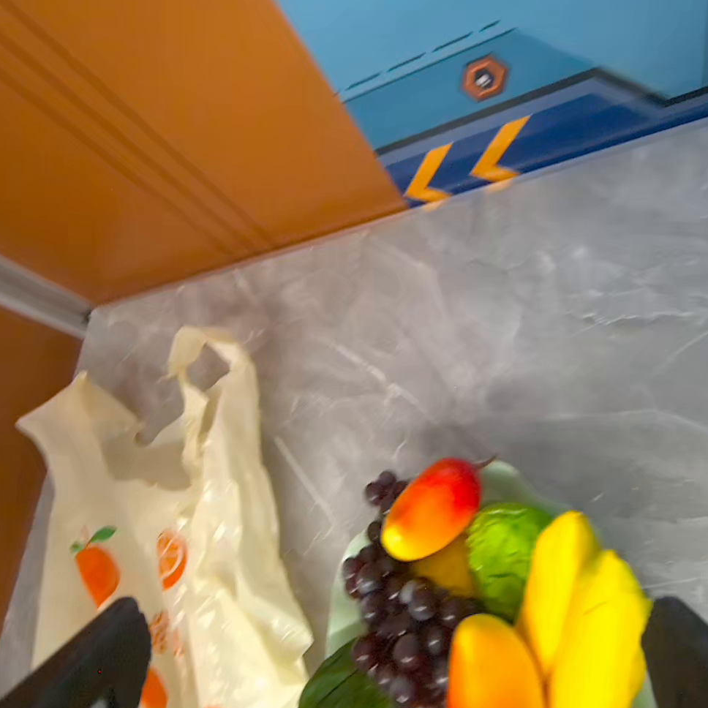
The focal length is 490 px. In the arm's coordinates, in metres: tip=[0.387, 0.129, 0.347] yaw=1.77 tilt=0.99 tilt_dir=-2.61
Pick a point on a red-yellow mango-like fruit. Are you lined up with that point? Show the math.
Red-yellow mango-like fruit: pixel (494, 679)
Going straight down, the gripper lands at: (562, 604)
Gap right in the picture ≈ -0.038 m
Gap up in the picture ≈ -0.032 m
Picture right, in the arm's axes = (cos(yaw), sin(yaw)) = (cos(1.77), sin(1.77)) = (-0.198, 0.980)
Picture up, in the arm's axes = (-sin(yaw), cos(yaw)) = (-0.980, -0.198)
Move = gap right × picture right + gap up × picture up = -0.038 × (-0.198, 0.980) + (-0.032) × (-0.980, -0.198) = (0.039, -0.031) m
New position = tip + move = (0.387, 0.129) + (0.039, -0.031) = (0.426, 0.098) m
Length of the move = √(0.039² + (-0.031)²) = 0.050 m
Lined up (within 0.02 m)? 0.050 ≥ 0.02, so no
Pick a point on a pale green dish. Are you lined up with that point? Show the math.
Pale green dish: pixel (504, 488)
Going straight down, the gripper lands at: (562, 604)
Gap right in the picture ≈ -0.044 m
Gap up in the picture ≈ 0.070 m
Picture right, in the arm's axes = (cos(yaw), sin(yaw)) = (cos(1.77), sin(1.77)) = (-0.198, 0.980)
Picture up, in the arm's axes = (-sin(yaw), cos(yaw)) = (-0.980, -0.198)
Move = gap right × picture right + gap up × picture up = -0.044 × (-0.198, 0.980) + 0.070 × (-0.980, -0.198) = (-0.060, -0.057) m
New position = tip + move = (0.387, 0.129) + (-0.060, -0.057) = (0.327, 0.072) m
Length of the move = √((-0.060)² + (-0.057)²) = 0.083 m
Lined up (within 0.02 m)? 0.083 ≥ 0.02, so no
